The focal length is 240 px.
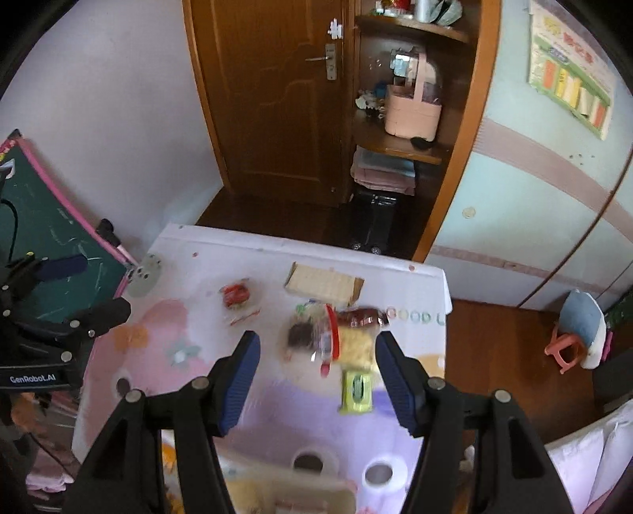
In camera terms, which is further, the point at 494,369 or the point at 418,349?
the point at 494,369

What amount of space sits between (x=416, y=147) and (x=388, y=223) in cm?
46.8

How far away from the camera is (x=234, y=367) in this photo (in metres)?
0.084

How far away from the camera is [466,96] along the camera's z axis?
39.3 cm

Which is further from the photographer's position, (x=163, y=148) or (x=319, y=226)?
(x=319, y=226)

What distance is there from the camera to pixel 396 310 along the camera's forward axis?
0.390m

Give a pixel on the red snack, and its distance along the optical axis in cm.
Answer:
(236, 295), 38.4 cm

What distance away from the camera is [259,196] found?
1.614 m

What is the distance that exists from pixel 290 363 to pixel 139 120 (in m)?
1.196

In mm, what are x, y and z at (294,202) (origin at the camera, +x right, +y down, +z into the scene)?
(-151, -469, 1568)

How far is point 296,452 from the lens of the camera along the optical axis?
0.266 m

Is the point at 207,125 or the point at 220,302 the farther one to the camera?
the point at 207,125

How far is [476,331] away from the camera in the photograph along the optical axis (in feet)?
3.339

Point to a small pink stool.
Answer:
(570,348)

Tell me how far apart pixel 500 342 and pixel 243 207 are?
5.821 ft

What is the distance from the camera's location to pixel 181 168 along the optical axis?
1.128m

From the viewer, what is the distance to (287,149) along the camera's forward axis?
1.268 metres

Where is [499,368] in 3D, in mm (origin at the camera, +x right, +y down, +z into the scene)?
(923, 486, 894)

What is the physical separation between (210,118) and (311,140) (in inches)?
26.06
